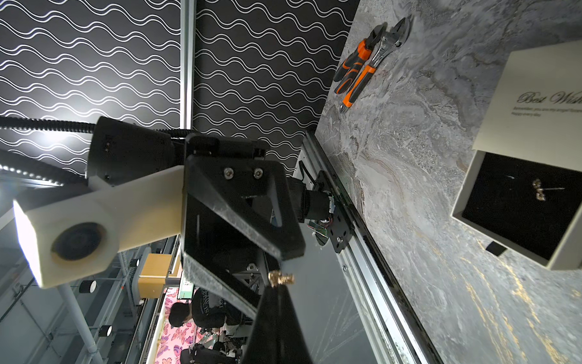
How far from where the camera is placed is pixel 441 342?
0.260 metres

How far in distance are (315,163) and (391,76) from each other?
30.9cm

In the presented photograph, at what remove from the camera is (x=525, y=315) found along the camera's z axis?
0.654 feet

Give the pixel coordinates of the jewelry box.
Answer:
(540, 95)

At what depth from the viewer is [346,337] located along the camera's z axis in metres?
0.419

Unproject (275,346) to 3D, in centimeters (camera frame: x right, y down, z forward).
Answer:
(-0.4, 4.3, 6.2)

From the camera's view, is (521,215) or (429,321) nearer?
(521,215)

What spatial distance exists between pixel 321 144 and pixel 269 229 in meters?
0.539

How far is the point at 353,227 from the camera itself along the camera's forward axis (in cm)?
43.0

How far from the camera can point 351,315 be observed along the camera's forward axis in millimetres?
409

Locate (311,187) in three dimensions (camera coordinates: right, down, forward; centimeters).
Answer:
(5.8, 1.5, 64.4)

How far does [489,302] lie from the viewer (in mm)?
222

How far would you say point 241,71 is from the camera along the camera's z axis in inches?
23.50

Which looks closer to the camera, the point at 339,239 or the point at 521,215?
the point at 521,215

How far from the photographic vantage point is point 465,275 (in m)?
0.244

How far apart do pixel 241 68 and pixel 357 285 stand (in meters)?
0.570

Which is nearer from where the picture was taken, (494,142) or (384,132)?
(494,142)

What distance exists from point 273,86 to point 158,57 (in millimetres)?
313
